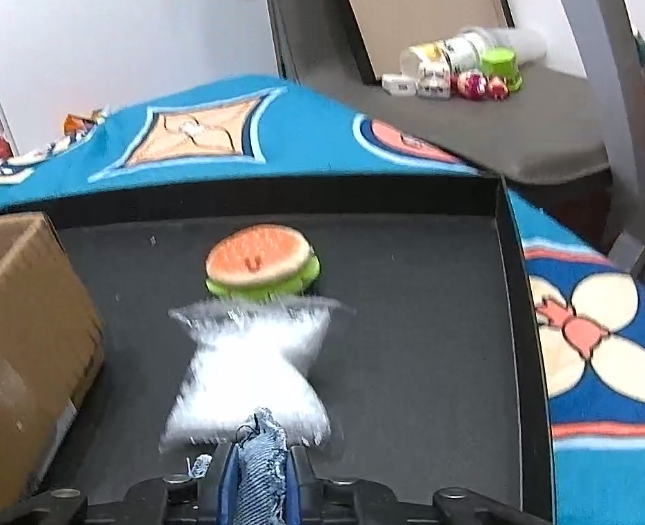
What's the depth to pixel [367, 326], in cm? It's roughly 27.6cm from the lens.
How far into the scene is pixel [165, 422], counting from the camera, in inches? Approximately 9.3in.
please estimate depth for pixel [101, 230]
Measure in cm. About 39.5cm.
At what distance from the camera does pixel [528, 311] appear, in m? I'd say 0.238m.
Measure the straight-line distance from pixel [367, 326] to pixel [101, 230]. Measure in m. approx 0.245m
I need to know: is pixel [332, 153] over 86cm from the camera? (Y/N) N
